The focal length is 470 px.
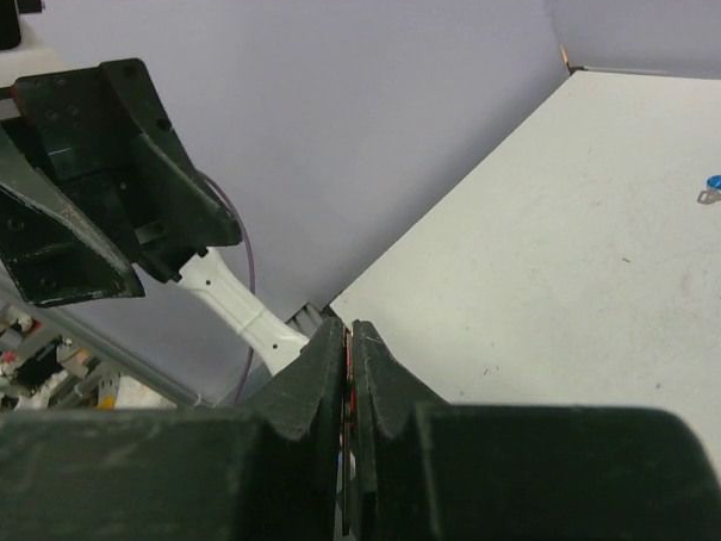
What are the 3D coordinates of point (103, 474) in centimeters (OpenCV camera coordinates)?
(-1.7, 1.3, 3.0)

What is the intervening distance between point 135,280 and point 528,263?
63.1 centimetres

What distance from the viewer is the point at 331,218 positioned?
0.91 metres

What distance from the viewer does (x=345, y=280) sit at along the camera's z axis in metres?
0.98

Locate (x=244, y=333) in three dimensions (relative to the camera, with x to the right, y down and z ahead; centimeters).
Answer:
(-15.1, 8.2, 61.3)

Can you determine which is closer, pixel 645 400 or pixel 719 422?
pixel 719 422

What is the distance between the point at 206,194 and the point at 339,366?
14.3 cm

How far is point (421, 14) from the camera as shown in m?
0.82

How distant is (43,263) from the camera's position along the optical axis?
214 millimetres

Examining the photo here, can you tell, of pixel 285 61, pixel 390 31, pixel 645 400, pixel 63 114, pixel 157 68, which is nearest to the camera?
pixel 63 114

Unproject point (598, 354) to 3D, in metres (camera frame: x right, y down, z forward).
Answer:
(0.286, 0.101, 0.562)

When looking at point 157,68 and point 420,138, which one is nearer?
point 157,68

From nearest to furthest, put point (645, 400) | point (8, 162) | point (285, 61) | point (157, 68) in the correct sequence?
point (8, 162), point (645, 400), point (157, 68), point (285, 61)

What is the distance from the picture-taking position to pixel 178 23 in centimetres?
67.0

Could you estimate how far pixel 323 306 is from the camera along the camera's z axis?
98.3 centimetres

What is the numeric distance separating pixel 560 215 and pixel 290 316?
0.54 meters

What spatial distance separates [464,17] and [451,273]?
1.573ft

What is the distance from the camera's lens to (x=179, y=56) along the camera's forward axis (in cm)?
68.8

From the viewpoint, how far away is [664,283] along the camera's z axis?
572 mm

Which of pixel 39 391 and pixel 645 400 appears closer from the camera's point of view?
pixel 645 400

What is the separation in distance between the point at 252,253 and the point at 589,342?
0.57 meters

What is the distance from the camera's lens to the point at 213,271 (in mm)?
600

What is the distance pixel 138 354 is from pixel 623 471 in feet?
3.03
